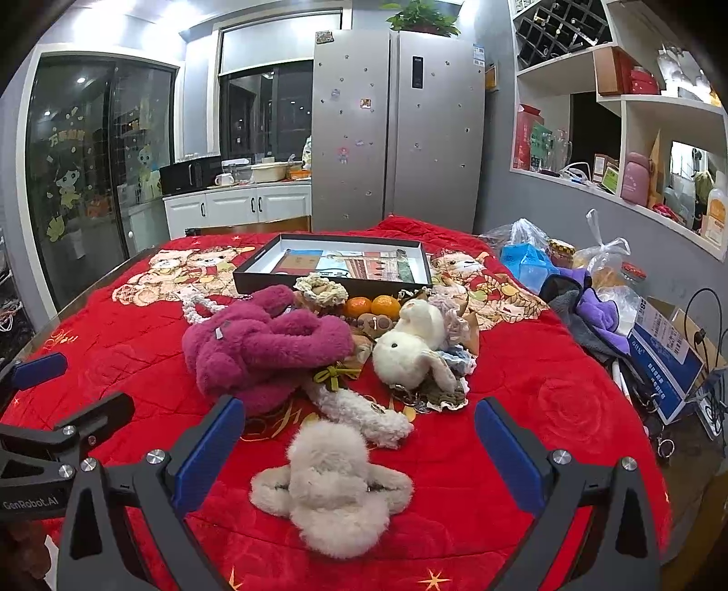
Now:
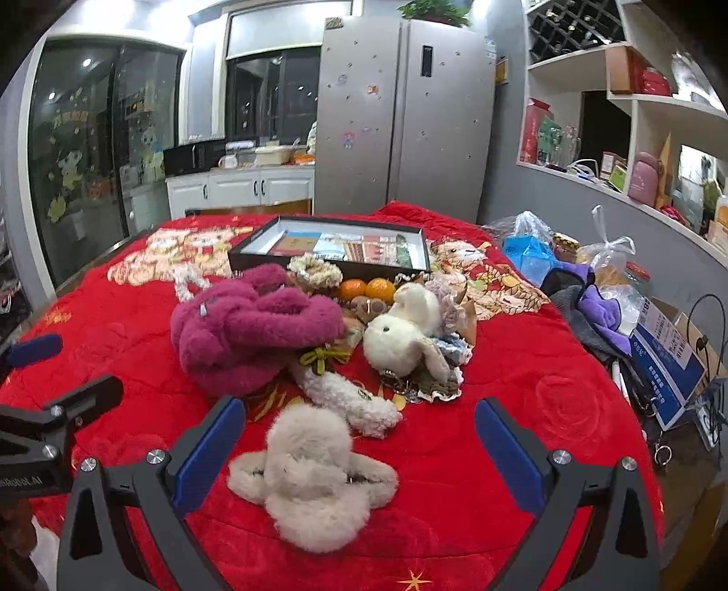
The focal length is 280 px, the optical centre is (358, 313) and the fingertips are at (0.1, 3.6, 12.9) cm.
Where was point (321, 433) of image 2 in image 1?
[339, 446]
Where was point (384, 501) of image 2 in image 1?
[401, 507]
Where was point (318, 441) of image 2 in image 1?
[339, 454]
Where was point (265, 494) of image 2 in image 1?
[291, 507]
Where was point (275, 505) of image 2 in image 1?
[301, 516]
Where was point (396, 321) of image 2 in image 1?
[403, 337]
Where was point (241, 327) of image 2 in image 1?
[257, 349]
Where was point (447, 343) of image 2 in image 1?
[452, 355]
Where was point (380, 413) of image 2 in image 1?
[393, 425]
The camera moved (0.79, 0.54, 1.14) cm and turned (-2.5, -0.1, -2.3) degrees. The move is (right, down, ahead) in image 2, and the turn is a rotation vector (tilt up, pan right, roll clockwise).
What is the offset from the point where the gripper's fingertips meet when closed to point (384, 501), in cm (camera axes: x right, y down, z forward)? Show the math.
Same point in image 1: (401, 507)
Lens distortion: too large to triangulate
Depth ≈ 15.6 cm
Right of the camera ≈ 1.7 cm
Down from the camera ≈ 12.6 cm
From the fingertips = (right, down, depth) − fingertips = (1.7, 12.6, 15.6) − (0.1, 3.6, 12.9) = (1.6, 9.0, 2.7) cm
Between the fingers? no
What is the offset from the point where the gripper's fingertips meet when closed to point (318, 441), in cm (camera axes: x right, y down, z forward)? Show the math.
Same point in image 1: (339, 454)
Lens distortion: small
Corrected for the turn = (339, 454) rotated by (2.5, 0.1, 2.3) degrees = (335, 438)
Disparity in x = 335 − 318 = 17 px
Pixels from centre = 335 − 358 = -23 px
Depth = (focal length × move right − pixels from centre × move ahead) ÷ disparity = (280 × 0.79 − (-23) × 1.14) ÷ 17 = (221.2 − (-26.22)) ÷ 17 = 247.42 ÷ 17 = 14.6 cm
Right of the camera ≈ -2.2 cm
Down from the camera ≈ 7.2 cm
From the fingertips = (right, down, depth) − fingertips = (-2.2, 7.2, 14.6) − (0.1, 3.6, 12.9) = (-2.3, 3.6, 1.7) cm
Between the fingers? no
